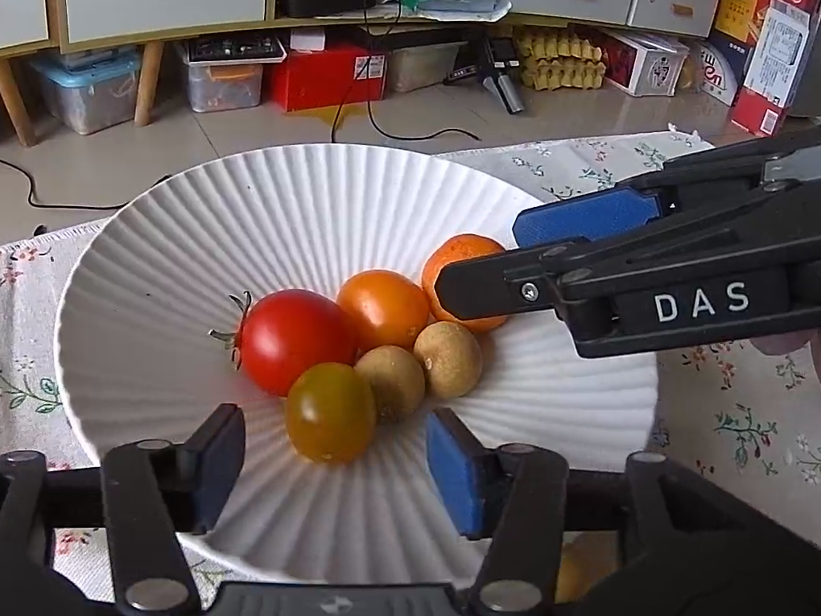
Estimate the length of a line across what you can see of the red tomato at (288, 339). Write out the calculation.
Real span ≈ 4.1 cm
Edge pixels: (239, 363), (348, 311)
Apparent span = √((348 − 239)² + (363 − 311)²) = 121 px
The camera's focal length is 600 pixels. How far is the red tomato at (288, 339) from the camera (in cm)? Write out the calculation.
Depth = focal length × real span ÷ apparent span = 600 × 4.1 ÷ 121 = 20.3 cm
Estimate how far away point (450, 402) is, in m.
0.204
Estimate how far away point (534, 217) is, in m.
0.197
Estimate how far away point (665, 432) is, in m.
0.210
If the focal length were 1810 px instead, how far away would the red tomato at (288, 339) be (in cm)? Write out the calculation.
Depth = focal length × real span ÷ apparent span = 1810 × 4.1 ÷ 121 = 61.3 cm
